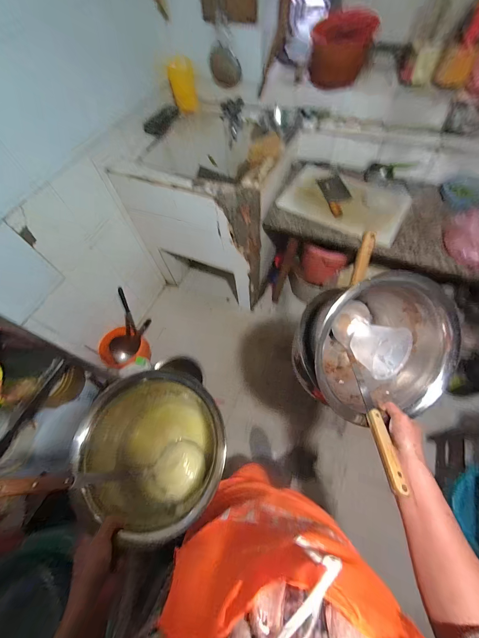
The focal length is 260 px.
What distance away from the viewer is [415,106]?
3.202 ft

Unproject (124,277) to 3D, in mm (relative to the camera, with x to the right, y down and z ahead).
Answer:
(-606, -218, 1345)

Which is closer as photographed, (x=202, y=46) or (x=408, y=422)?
(x=408, y=422)

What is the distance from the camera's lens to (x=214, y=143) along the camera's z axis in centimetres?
135.5

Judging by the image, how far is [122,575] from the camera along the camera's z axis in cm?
35.0

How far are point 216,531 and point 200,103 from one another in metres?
1.60

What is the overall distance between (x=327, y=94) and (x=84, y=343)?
1.57 metres

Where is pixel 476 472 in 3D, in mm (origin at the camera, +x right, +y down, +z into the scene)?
(897, 582, 968)

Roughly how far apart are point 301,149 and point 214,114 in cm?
51.8

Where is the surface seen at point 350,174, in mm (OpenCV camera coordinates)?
(488, -639, 1128)

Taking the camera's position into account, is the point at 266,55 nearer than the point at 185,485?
No

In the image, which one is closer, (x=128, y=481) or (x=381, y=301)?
(x=128, y=481)

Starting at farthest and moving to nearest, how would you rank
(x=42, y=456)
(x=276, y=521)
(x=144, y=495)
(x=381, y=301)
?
(x=42, y=456), (x=381, y=301), (x=144, y=495), (x=276, y=521)

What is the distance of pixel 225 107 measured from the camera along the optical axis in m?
1.14

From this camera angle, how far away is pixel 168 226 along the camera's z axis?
1.38 m

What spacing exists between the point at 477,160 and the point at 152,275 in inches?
59.70

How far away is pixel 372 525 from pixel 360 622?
1.07 meters

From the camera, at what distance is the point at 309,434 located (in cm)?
125.9

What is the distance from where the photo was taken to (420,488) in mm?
365

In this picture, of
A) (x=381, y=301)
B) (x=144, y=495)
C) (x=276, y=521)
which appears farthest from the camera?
(x=381, y=301)

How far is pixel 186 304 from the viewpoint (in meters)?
1.57

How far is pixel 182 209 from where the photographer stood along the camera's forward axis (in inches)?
52.72

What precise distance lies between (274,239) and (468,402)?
125.0 centimetres
